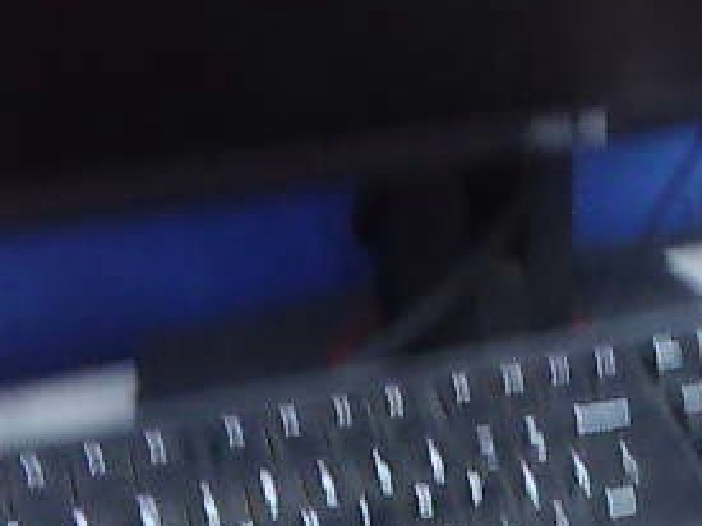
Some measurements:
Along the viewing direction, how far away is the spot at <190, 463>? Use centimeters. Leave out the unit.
40.0
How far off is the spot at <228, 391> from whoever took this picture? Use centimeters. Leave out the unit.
48.0
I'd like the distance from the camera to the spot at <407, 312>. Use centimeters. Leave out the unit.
45.3
